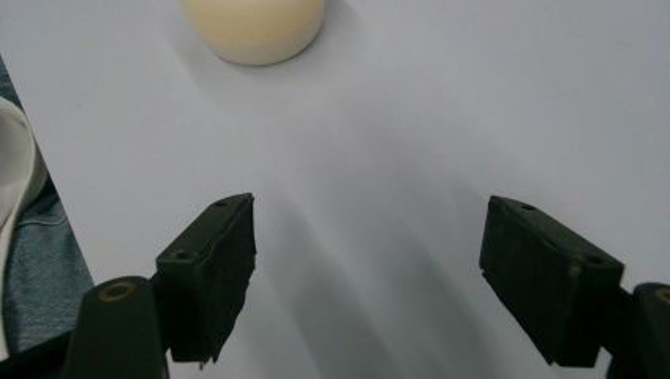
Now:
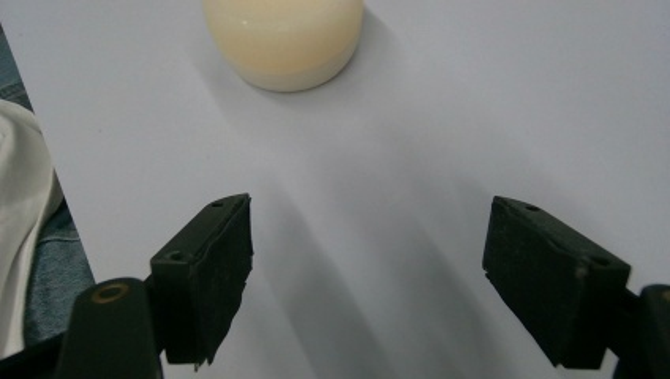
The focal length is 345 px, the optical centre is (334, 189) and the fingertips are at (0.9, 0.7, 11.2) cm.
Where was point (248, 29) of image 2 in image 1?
[218, 1]
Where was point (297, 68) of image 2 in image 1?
[266, 40]
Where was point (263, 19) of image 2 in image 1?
out of view
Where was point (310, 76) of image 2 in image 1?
[278, 49]
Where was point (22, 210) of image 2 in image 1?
[1, 197]
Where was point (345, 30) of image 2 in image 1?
[309, 3]
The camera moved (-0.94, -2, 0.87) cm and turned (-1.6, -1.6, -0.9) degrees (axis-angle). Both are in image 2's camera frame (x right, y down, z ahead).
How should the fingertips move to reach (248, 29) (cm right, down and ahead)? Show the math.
Same point in image 1: (218, 1)
Lens distortion: small
With the camera's turn undone = (218, 1) rotated by (1.6, 1.6, 0.9) degrees = (230, -12)
Disparity in y = -12 - 29 = -41 px
Pixels from centre = -12 - 189 = -201 px
Depth = (focal length · move down - pixels from centre · move ahead) / disparity = (345 · (-2) - (-201) · 0.87) / (-41) = (-690 - (-174.87)) / (-41) = -515.13 / (-41) = 12.6 cm
Right of the camera = (x - centre x) · depth / focal length = (248 - 334) · 12.6 / 345 = -3.1 cm
Down from the camera = (y - centre y) · depth / focal length = (29 - 189) · 12.6 / 345 = -5.8 cm
Offset = (right, down, depth) - fingertips = (-3.1, -5.8, 12.6) - (0.9, 0.7, 11.2) = (-4.0, -6.5, 1.4) cm
Between the fingers? no
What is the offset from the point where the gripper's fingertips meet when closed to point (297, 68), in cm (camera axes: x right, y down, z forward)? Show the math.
Same point in image 1: (266, 40)
Lens distortion: small
With the camera's turn undone = (266, 40) rotated by (1.6, 1.6, 0.9) degrees = (278, 28)
Disparity in y = 28 - 68 = -40 px
Pixels from centre = 28 - 189 = -161 px
Depth = (focal length · move down - pixels from centre · move ahead) / disparity = (345 · (-2) - (-161) · 0.87) / (-40) = (-690 - (-140.07)) / (-40) = -549.93 / (-40) = 13.7 cm
Right of the camera = (x - centre x) · depth / focal length = (297 - 334) · 13.7 / 345 = -1.5 cm
Down from the camera = (y - centre y) · depth / focal length = (68 - 189) · 13.7 / 345 = -4.8 cm
Offset = (right, down, depth) - fingertips = (-1.5, -4.8, 13.7) - (0.9, 0.7, 11.2) = (-2.4, -5.5, 2.5) cm
Between the fingers? no
